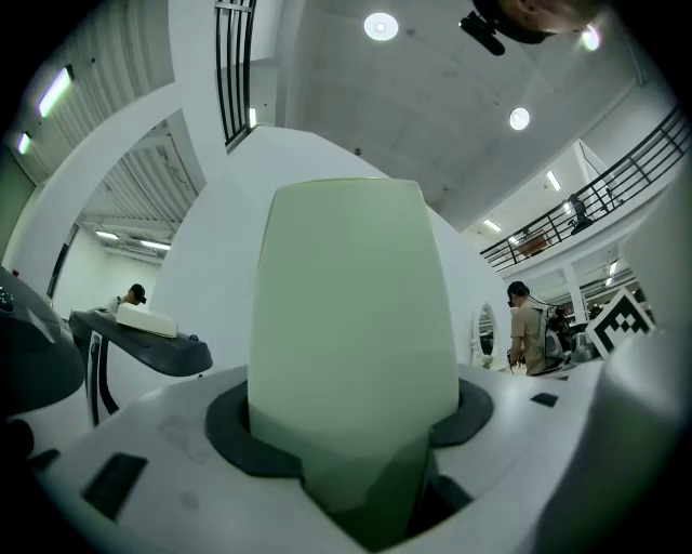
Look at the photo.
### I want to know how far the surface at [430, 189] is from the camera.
That's 4.48 meters.

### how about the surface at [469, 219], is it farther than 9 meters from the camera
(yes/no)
no

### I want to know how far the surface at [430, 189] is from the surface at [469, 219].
The distance is about 1.54 meters.

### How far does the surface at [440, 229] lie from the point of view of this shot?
It's about 1.80 meters away.

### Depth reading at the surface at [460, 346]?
1.31 meters, roughly.

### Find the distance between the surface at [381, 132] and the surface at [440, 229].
roughly 3.34 meters

